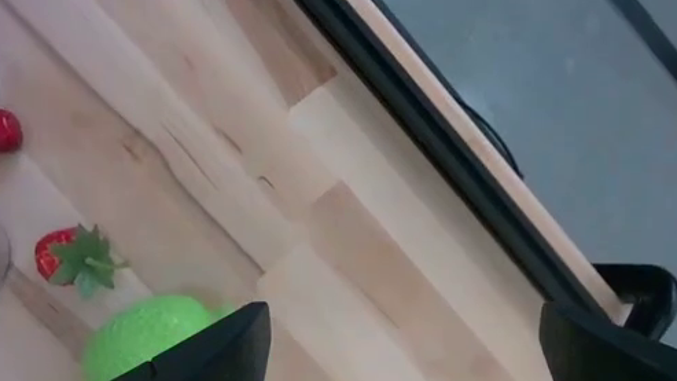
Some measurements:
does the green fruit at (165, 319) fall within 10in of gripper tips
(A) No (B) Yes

(B) Yes

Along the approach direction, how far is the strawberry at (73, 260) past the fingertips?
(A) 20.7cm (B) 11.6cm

(B) 11.6cm

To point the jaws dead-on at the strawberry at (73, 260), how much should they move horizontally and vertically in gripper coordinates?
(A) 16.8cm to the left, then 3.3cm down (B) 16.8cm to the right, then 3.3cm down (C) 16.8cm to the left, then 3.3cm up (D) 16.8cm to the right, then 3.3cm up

(A) 16.8cm to the left, then 3.3cm down

